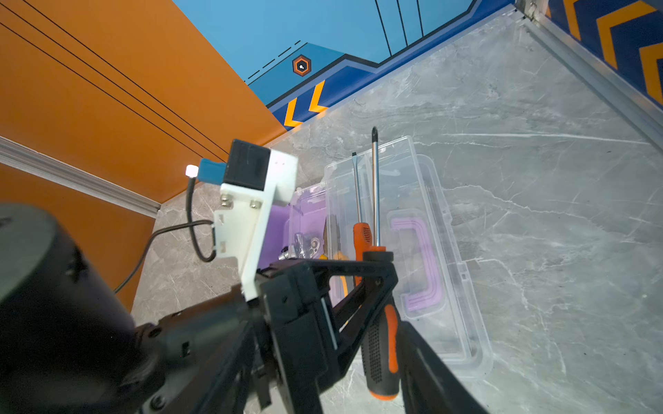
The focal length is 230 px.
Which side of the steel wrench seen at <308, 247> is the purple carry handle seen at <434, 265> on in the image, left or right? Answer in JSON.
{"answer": "right"}
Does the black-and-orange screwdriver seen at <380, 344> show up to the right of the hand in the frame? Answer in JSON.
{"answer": true}
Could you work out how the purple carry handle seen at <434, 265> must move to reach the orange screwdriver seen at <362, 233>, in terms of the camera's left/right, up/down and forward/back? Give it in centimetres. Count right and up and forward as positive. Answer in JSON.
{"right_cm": -11.9, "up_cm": 5.3, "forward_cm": -7.3}
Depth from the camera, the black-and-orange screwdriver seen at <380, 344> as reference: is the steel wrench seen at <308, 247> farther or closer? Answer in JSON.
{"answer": "farther"}
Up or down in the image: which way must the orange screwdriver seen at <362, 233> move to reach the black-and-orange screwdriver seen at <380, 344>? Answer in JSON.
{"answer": "down"}
